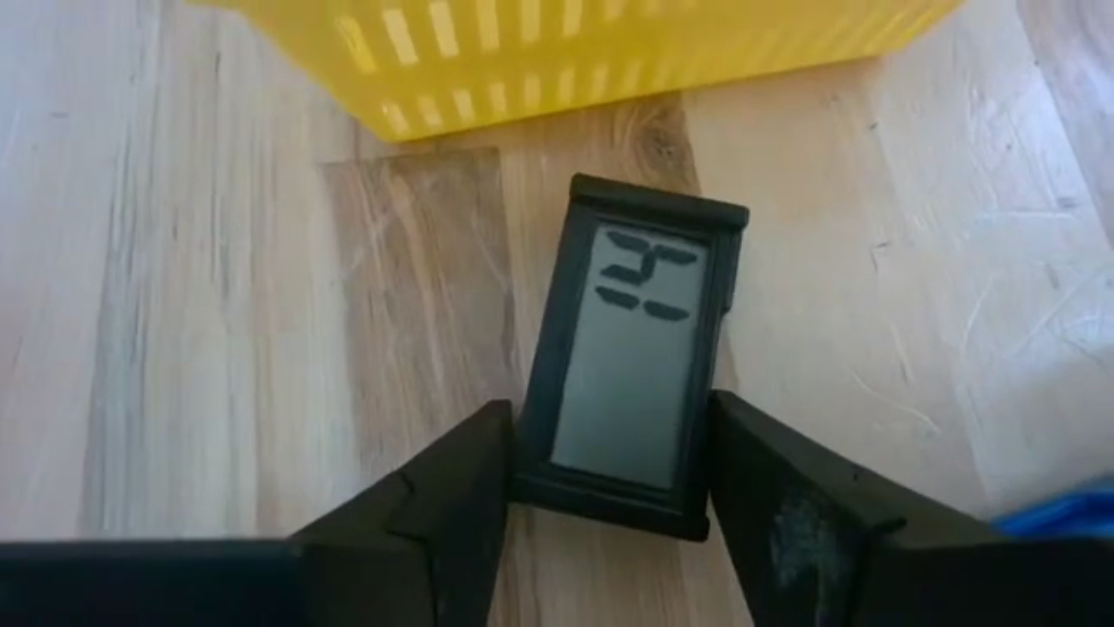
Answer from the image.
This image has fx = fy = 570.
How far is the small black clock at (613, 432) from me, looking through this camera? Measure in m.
Roughly 0.100 meters.

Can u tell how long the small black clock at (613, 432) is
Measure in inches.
Roughly 2.4 inches.

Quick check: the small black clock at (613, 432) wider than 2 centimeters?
Yes.

